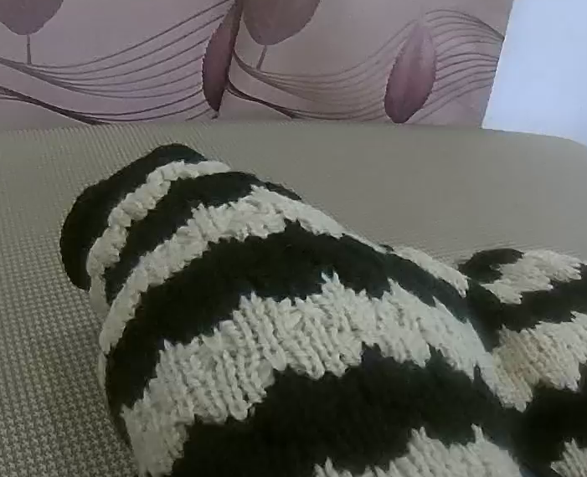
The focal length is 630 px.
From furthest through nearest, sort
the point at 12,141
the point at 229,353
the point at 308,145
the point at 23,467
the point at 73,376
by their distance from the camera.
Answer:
the point at 308,145
the point at 12,141
the point at 73,376
the point at 23,467
the point at 229,353

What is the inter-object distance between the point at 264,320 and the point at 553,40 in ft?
1.814

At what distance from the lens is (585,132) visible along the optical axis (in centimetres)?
64.3

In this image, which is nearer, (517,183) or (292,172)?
(292,172)

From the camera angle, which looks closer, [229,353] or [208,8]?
[229,353]

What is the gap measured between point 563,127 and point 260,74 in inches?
14.62

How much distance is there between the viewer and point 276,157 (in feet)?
1.314

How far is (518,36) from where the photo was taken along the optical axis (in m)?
0.530

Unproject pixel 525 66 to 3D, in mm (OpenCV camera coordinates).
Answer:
(219, -171, 554)

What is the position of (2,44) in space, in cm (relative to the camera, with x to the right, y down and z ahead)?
(-18.6, -12.7, 35.1)

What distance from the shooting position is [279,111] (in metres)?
0.452

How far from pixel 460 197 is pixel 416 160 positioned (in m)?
0.056

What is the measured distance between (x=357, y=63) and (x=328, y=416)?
0.400 meters

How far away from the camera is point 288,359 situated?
10.0 centimetres

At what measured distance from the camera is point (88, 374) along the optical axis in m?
0.210

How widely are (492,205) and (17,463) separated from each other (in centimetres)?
33.7

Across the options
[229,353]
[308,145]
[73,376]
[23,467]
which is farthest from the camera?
[308,145]

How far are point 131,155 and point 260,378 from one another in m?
0.297

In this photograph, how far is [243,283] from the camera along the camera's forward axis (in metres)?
0.114

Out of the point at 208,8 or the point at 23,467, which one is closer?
the point at 23,467

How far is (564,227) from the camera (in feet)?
1.329

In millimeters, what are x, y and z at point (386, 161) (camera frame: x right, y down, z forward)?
(65, -55, 432)

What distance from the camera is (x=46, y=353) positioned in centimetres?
21.3
